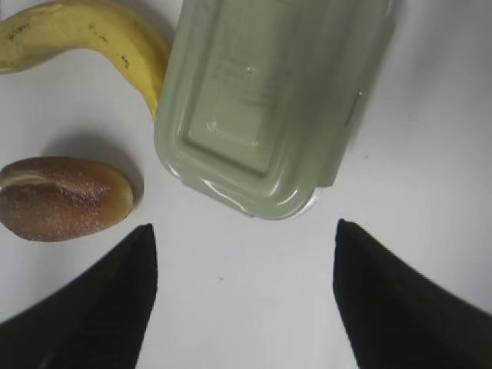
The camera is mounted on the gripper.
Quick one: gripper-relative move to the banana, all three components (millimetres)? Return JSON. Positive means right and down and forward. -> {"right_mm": -132, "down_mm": -53, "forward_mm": 182}
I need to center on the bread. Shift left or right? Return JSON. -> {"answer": "left"}
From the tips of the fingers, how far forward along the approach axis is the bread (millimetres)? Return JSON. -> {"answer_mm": 134}
